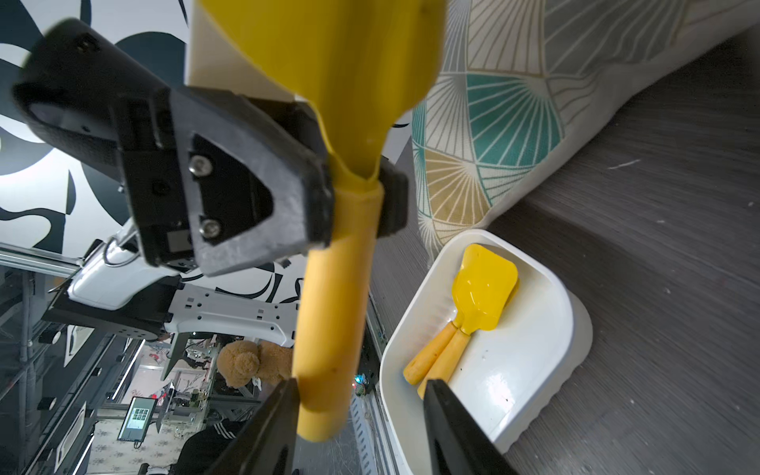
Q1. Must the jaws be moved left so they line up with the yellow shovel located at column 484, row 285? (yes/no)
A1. No.

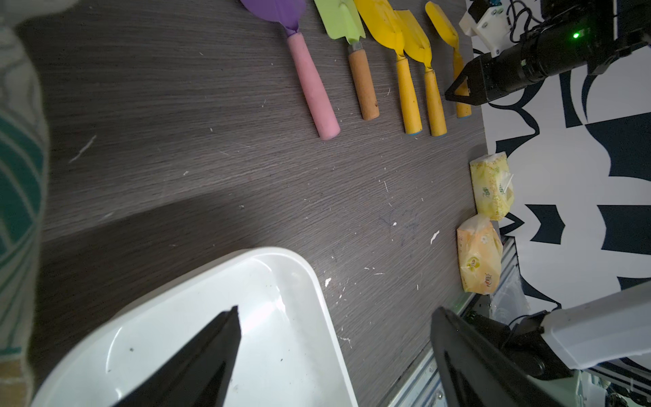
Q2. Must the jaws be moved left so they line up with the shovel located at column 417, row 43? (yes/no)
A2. No.

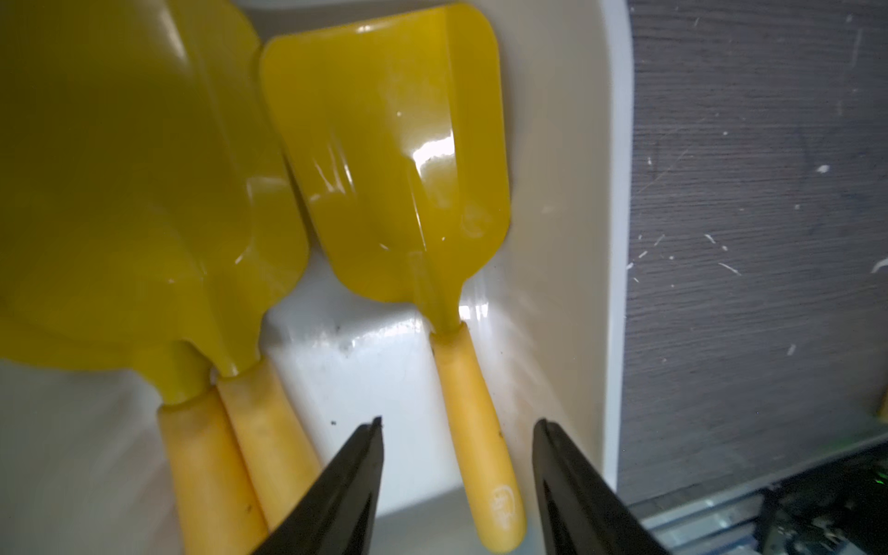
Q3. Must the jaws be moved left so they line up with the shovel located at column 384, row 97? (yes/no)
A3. Yes.

